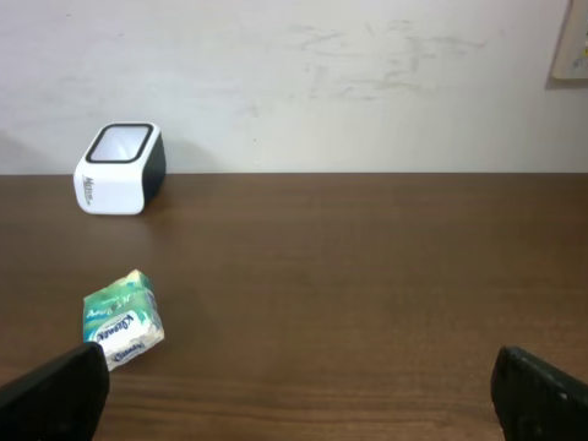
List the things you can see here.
Table, wall, white and black device, tissue packet, wall fixture, gripper fingers
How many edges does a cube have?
A cube has 12 edges.
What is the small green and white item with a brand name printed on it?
A Kleenex tissue packet
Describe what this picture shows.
A brown wooden table against a scuffed white wall holds a white and black device and a small green and white packet, with two dark gripper fingers at the lower corners.
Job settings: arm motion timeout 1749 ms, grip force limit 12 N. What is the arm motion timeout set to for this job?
The arm motion timeout is set to 1749 ms.
What's the distance to the spot at pixel [444, 168] from the camera position in centimetres?
Approx. 62.6 cm
